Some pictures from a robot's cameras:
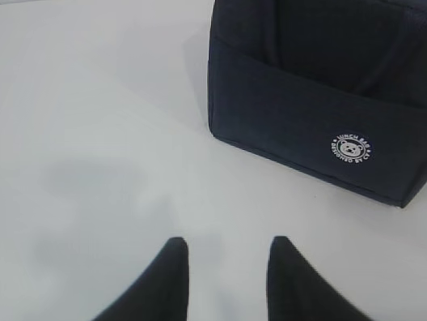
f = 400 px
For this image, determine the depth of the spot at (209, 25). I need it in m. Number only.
0.52
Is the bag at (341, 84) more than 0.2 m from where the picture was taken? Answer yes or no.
Yes.
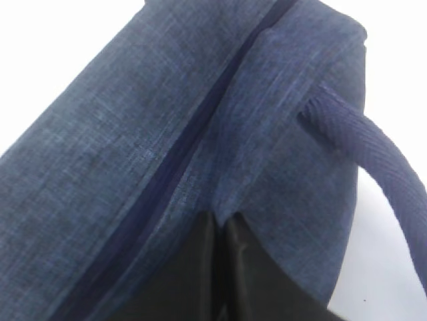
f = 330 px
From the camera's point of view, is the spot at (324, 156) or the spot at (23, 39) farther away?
spot at (23, 39)
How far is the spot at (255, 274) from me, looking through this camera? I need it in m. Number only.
0.08
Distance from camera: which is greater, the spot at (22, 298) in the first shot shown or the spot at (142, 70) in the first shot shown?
spot at (142, 70) in the first shot shown
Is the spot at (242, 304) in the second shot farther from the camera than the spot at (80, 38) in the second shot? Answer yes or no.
No.
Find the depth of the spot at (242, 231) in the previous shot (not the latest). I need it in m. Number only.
0.34
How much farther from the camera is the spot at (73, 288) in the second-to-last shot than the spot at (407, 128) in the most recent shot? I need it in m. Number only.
0.05
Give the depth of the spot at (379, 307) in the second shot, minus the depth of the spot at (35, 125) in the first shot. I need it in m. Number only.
-0.20
